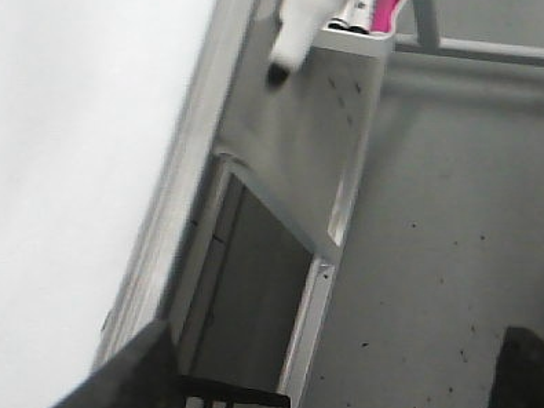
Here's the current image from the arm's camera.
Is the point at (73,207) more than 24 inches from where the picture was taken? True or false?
False
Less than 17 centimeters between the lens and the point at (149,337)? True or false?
True
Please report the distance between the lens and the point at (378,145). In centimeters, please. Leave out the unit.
115.8
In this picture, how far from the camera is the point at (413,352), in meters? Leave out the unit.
1.023
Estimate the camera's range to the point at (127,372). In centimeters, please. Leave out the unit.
9.5
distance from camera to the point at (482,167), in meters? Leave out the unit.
1.098
